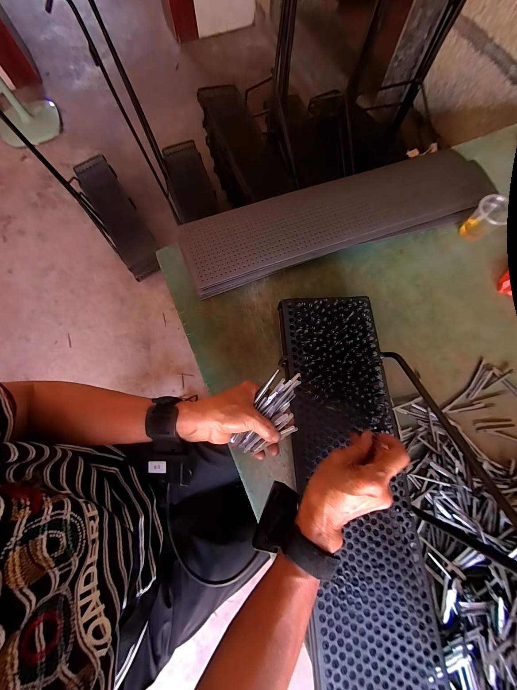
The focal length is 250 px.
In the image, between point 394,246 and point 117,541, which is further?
point 394,246

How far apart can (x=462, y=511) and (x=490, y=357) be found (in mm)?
264

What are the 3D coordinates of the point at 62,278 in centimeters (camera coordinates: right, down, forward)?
(-84.8, -28.6, 107.2)

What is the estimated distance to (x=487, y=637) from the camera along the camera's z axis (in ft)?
1.000

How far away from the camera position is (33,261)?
1083 mm

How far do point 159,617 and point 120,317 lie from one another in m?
0.964

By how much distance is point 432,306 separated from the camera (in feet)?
1.538

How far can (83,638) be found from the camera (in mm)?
196

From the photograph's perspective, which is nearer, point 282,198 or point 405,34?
point 282,198

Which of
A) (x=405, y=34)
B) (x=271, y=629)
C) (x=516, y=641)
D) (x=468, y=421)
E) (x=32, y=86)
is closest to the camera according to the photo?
(x=271, y=629)

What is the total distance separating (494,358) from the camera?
443mm

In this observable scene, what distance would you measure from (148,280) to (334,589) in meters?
1.137

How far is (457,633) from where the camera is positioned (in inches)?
12.68

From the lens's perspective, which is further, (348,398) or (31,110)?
(31,110)

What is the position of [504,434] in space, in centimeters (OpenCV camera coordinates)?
(40.1, 14.5, 40.4)

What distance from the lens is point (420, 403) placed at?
0.415m

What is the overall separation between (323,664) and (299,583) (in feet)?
0.440

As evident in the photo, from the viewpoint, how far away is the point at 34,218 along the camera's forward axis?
45.24 inches

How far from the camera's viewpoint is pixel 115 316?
3.412 feet

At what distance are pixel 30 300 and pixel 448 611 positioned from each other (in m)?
1.470

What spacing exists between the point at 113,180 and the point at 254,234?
3.354 ft

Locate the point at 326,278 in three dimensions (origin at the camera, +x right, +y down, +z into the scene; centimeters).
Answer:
(13.1, -12.8, 48.0)

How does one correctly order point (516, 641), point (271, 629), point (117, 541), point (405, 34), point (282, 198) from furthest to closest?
point (405, 34) > point (282, 198) > point (516, 641) > point (117, 541) > point (271, 629)
